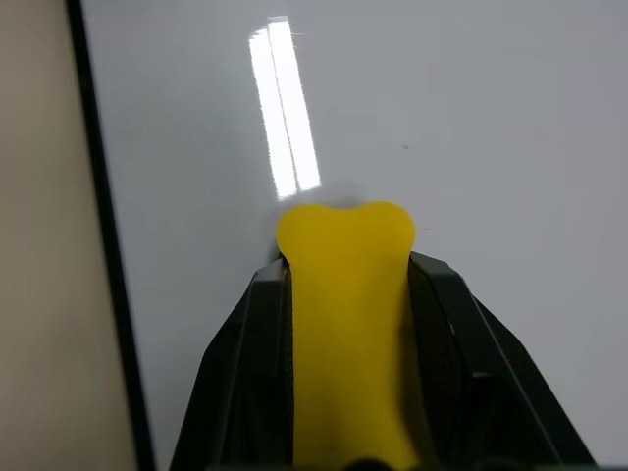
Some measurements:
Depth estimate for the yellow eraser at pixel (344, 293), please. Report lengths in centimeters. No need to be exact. I'd estimate 9 centimeters.
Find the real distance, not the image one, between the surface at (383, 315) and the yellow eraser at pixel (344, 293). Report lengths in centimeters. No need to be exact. 1 centimeter or so.
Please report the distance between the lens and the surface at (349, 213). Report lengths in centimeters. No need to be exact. 10 centimeters or so.
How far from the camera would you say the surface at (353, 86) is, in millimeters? The depth is 121 millimeters.
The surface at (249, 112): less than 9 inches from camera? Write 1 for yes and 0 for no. 1
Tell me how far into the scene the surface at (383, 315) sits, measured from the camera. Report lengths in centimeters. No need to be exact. 9 centimeters, roughly.
